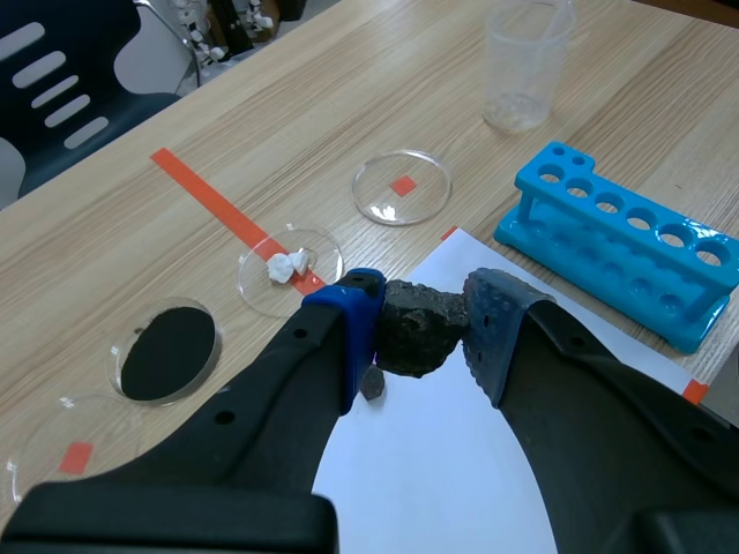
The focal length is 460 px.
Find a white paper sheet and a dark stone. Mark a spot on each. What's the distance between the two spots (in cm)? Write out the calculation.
White paper sheet: pixel (424, 472), depth ≈ 29.0 cm
Dark stone: pixel (424, 320), depth ≈ 11.9 cm
Offset across the image ≈ 11.3 cm
Depth offset = 29.0 - 11.9 = 17.1 cm
Distance = sqrt(offset across the image^2 + depth offset^2) = sqrt(11.3^2 + 17.1^2) = 20.5 cm
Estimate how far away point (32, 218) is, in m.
0.46
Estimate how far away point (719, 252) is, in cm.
26.9
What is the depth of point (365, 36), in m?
0.57
